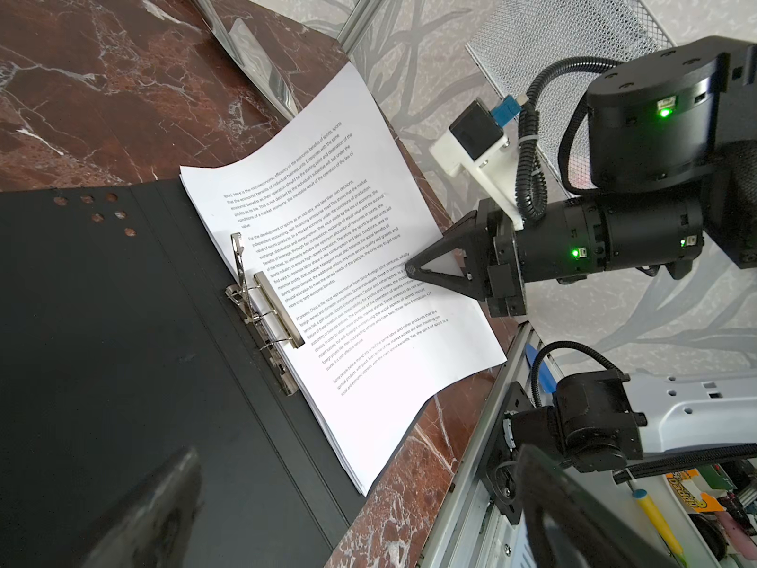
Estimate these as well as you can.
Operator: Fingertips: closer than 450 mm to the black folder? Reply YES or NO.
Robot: YES.
